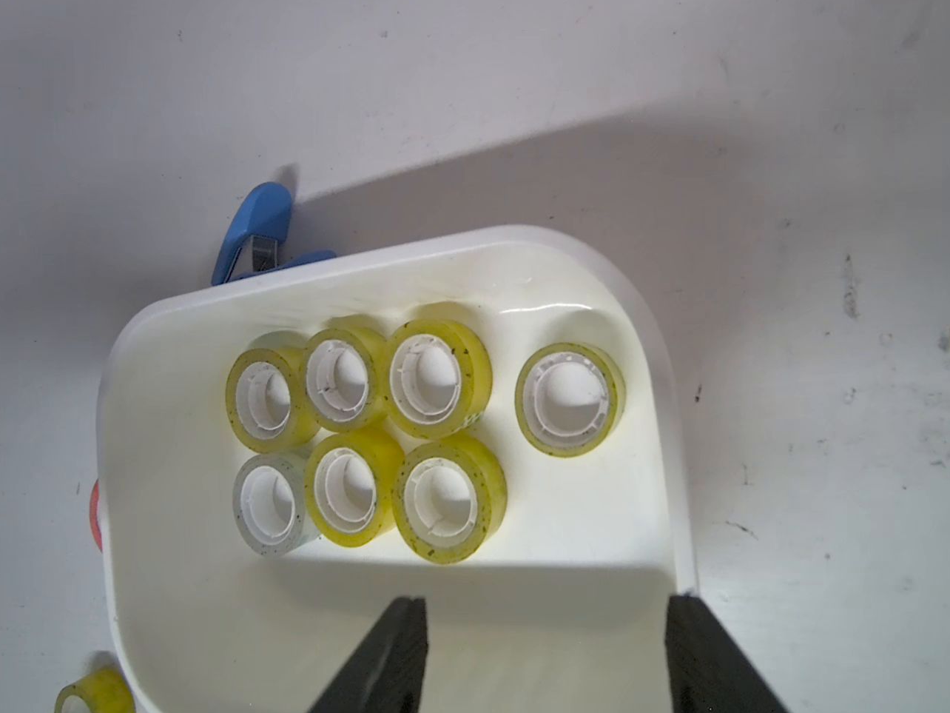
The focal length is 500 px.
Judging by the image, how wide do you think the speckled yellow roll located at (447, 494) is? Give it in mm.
51 millimeters
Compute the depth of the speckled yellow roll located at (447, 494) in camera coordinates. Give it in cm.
23.3 centimeters
